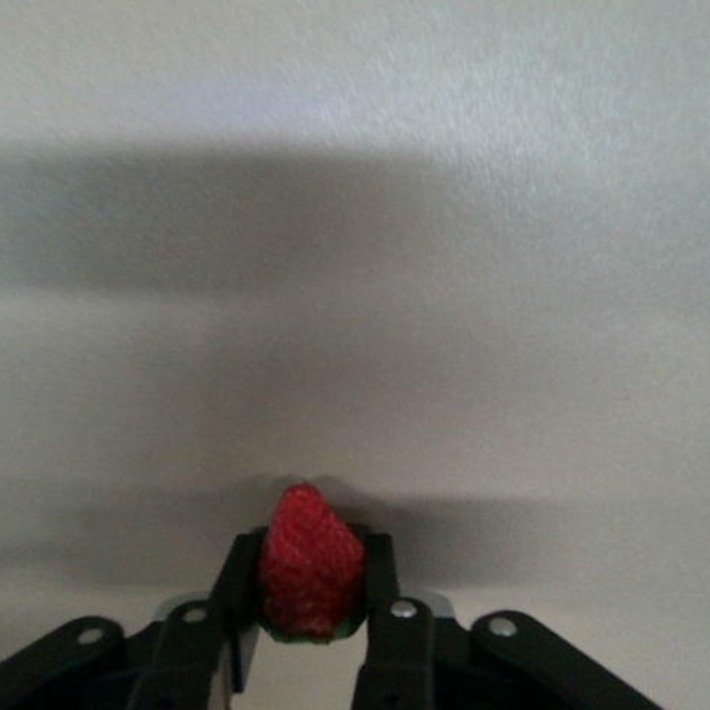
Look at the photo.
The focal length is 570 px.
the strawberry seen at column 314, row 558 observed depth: 13.7 centimetres
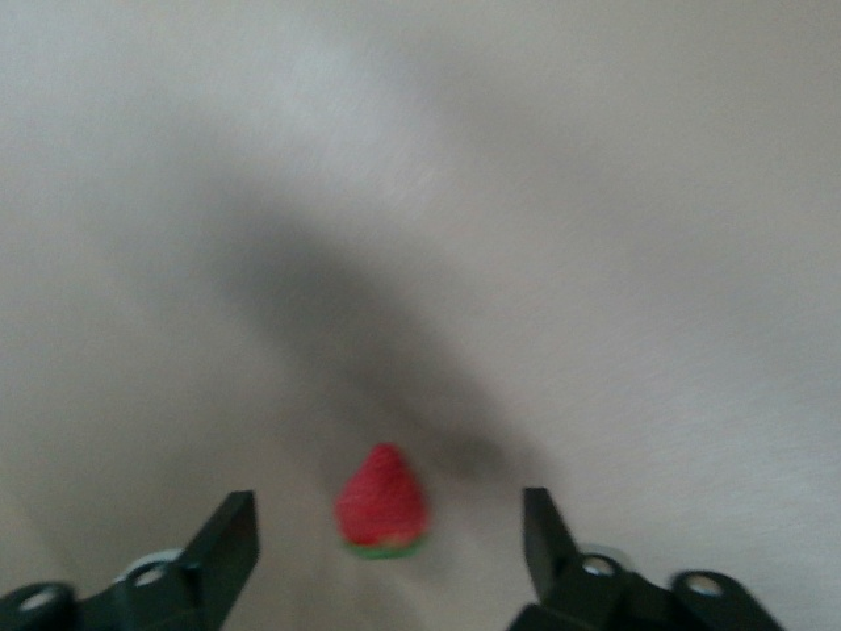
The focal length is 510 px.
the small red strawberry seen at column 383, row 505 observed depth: 18.9 centimetres
